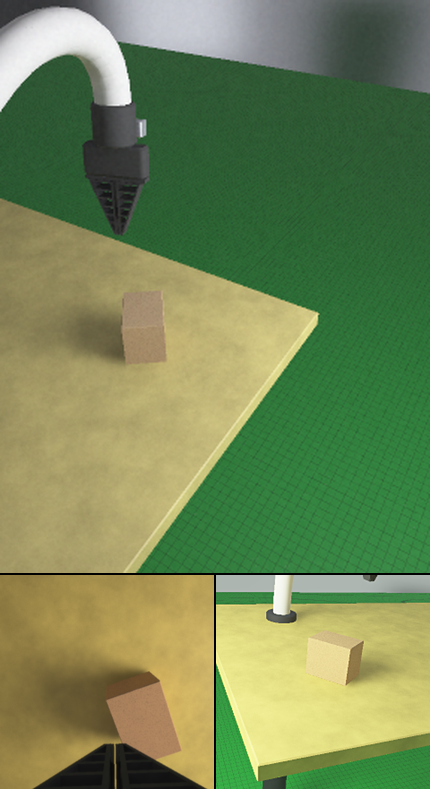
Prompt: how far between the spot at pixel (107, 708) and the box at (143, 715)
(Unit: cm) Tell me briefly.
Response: 8.9 cm or so.

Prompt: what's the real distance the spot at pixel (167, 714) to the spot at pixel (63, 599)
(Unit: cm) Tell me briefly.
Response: About 20.0 cm apart.

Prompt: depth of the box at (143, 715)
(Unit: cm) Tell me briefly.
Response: The depth is 25.0 cm.

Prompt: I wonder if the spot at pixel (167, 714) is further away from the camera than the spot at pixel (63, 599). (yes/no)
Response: No

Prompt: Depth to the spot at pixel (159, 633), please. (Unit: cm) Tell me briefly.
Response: About 30.7 cm from the camera.

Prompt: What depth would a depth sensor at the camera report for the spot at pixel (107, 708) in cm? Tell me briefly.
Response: Roughly 32.9 cm.

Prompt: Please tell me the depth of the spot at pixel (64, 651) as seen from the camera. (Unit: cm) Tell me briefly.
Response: Somewhere near 31.5 cm.

